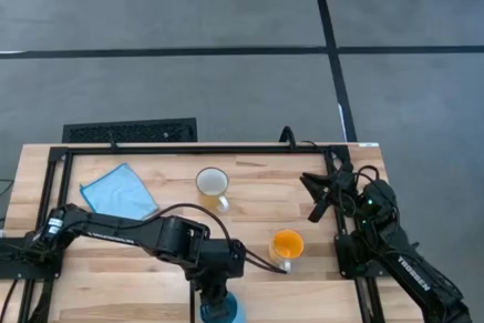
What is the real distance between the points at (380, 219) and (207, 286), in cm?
45.9
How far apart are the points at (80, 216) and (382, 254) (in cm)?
73.5
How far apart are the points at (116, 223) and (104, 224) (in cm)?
2.2
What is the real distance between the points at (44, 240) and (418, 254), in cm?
82.9
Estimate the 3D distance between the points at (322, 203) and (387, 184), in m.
0.149
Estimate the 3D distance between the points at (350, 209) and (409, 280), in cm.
21.6
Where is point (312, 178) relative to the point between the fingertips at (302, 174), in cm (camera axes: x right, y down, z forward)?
2.7, 0.9, -0.2
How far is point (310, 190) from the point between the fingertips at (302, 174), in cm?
4.7
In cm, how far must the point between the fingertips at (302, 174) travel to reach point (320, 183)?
5.4
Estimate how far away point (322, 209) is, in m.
0.877
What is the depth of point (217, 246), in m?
0.608
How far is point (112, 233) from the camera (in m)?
0.622
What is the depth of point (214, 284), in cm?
70.8
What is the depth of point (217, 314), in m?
0.661
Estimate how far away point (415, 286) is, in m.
0.845
